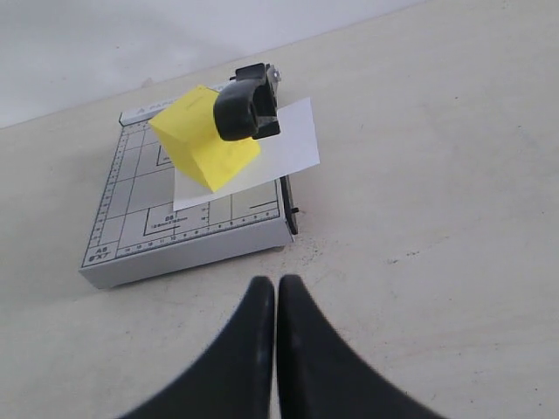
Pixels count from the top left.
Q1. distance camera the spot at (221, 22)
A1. From the look of it, the spot at (221, 22) is 22.9 in from the camera.

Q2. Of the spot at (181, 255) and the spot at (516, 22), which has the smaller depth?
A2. In this photo, of the spot at (181, 255) and the spot at (516, 22), the one closer to the camera is the spot at (181, 255).

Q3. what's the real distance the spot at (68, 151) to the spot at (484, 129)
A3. The spot at (484, 129) lies at a distance from the spot at (68, 151) of about 19.5 in.

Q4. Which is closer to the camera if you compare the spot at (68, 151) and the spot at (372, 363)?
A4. Between the spot at (68, 151) and the spot at (372, 363), the lens is nearest to the spot at (372, 363).

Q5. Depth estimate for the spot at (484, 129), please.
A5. The z-distance from the camera to the spot at (484, 129) is 15.2 in.

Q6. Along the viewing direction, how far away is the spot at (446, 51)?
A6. From the lens, the spot at (446, 51) is about 19.1 in away.

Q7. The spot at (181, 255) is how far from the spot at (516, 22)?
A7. As the crow flies, the spot at (516, 22) to the spot at (181, 255) is 17.5 in.

